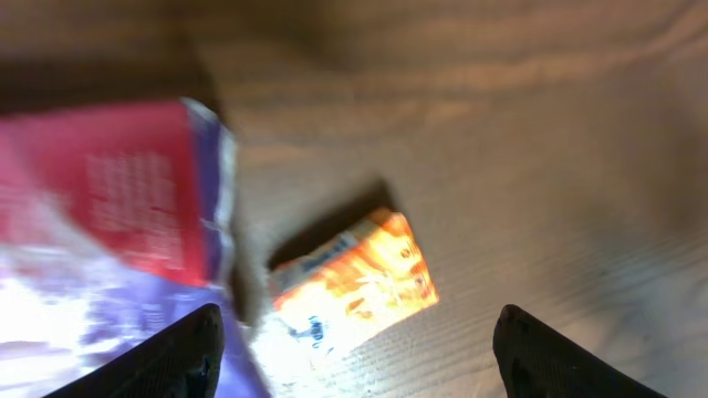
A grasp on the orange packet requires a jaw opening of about 0.05 metres.
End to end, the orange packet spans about 0.07 metres.
